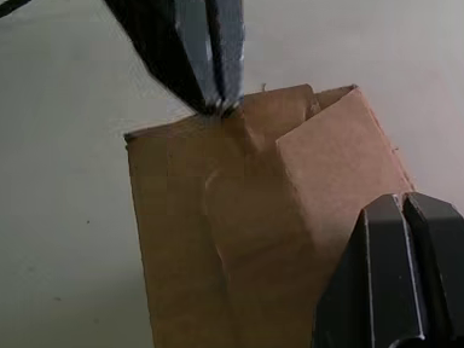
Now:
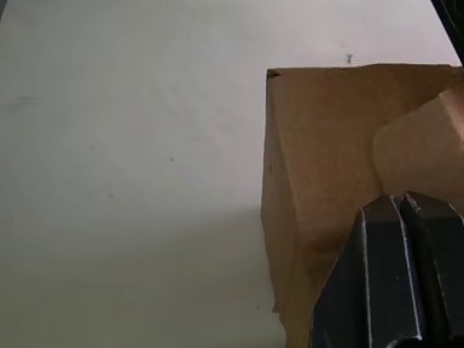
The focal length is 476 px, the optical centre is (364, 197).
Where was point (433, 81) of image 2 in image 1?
[293, 112]
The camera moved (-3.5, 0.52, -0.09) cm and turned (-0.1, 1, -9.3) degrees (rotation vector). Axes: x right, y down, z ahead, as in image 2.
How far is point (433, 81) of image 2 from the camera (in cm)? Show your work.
Match in image 1: (293, 112)
Lens distortion: small
Without the rotation = (293, 112) rotated by (0.1, -1, 9.3) degrees = (299, 100)
Disparity in x = 299 - 433 = -134 px
Pixels from centre = 299 - 364 = -65 px
Depth = (focal length × move right - pixels from centre × move ahead) / disparity = (476 × (-3.5) - (-65) × (-0.09)) / (-134) = (-1666 - 5.85) / (-134) = -1671.85 / (-134) = 12.5 cm
